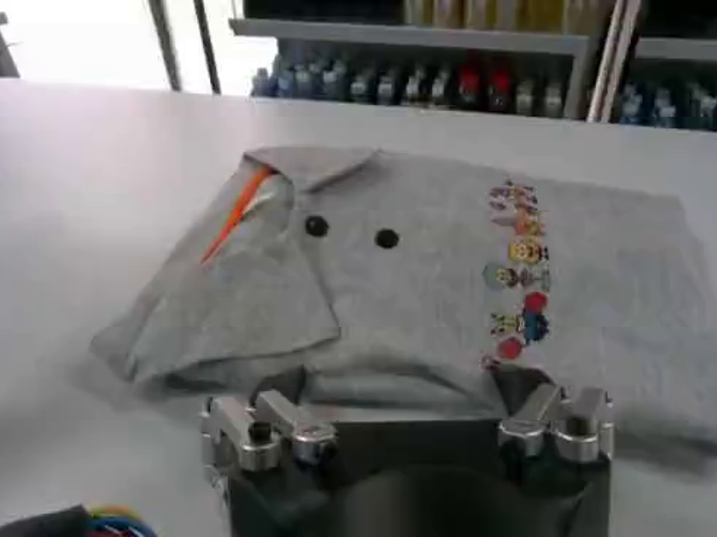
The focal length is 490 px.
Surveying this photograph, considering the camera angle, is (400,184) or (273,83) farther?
(273,83)

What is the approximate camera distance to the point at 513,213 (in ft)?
0.954

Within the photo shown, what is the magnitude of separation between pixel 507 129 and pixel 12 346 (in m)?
0.426

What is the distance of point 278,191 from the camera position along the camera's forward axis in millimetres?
314

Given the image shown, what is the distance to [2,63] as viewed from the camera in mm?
1110

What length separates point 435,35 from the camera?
1.142 m

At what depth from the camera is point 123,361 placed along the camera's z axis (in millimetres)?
248

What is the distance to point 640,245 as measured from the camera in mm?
278

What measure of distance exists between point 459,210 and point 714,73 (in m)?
1.315

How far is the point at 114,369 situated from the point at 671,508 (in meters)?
0.252

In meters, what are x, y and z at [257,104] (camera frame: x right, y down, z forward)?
(-0.110, -0.180, 0.543)

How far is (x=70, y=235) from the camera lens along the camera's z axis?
0.344m

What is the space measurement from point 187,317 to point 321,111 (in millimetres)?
344

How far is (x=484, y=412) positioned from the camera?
212 mm

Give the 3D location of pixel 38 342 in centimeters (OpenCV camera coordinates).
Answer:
(-16.7, 3.9, 26.3)

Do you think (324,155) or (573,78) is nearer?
(324,155)

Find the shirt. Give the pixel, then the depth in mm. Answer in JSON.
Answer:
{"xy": [430, 286], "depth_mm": 250}

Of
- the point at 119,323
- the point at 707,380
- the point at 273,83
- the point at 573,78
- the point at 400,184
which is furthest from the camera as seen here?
the point at 273,83
